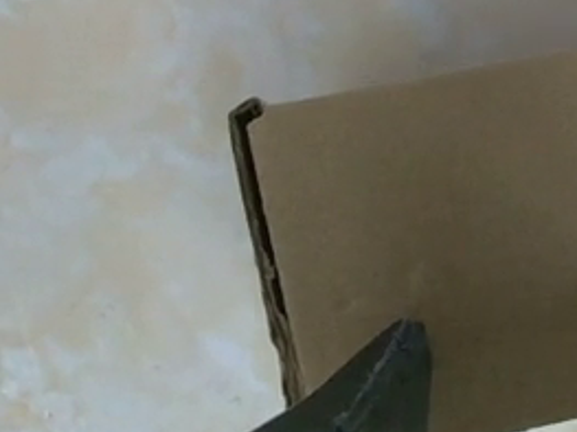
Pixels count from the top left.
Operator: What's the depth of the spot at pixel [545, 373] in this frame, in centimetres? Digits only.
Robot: 14.9
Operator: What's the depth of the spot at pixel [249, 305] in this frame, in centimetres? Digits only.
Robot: 34.1
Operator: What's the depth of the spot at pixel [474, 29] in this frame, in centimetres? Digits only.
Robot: 32.9
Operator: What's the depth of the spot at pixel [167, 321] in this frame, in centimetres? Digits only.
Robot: 34.4
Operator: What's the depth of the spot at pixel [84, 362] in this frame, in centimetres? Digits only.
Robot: 34.7
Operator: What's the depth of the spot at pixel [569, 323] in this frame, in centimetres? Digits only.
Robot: 14.8
